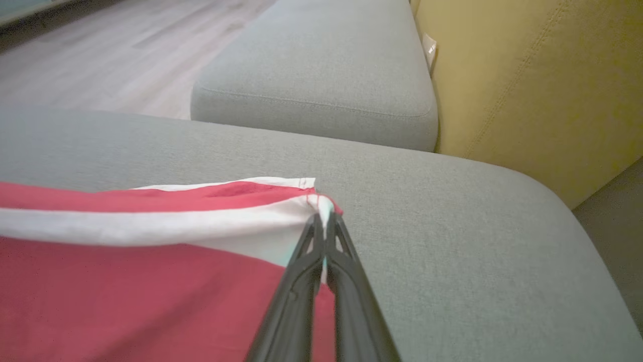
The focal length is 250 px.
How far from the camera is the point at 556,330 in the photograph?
21.4 centimetres

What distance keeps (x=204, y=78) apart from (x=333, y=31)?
1.223ft

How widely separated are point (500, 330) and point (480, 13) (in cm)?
55.2

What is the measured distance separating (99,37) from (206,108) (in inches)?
70.73

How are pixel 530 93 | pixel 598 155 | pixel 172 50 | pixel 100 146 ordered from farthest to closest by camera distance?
pixel 172 50, pixel 598 155, pixel 530 93, pixel 100 146

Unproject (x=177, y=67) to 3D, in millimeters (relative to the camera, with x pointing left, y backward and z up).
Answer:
(774, -1304, 717)

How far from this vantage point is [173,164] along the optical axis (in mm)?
305

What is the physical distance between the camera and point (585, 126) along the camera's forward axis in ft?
1.20

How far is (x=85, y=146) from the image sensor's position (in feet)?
1.06

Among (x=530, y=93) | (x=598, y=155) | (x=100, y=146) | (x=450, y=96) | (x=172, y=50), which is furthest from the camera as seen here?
(x=172, y=50)

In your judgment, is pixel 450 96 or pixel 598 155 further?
pixel 450 96

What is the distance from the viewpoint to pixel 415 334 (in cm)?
20.1

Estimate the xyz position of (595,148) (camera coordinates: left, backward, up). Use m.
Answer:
(-0.457, -0.392, 0.088)

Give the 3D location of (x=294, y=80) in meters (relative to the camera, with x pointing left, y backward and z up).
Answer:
(0.059, -0.521, 0.256)

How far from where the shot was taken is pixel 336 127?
1.691 ft

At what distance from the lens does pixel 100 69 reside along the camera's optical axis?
1268mm

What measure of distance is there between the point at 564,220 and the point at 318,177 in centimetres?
32.7

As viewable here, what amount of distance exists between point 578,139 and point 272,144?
49.0 centimetres

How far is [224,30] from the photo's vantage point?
1.68 m

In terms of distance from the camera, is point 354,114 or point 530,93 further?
point 354,114

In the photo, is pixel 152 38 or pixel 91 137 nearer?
pixel 91 137

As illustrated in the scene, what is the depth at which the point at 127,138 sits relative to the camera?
0.34m

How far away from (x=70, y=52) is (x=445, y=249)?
7.302ft
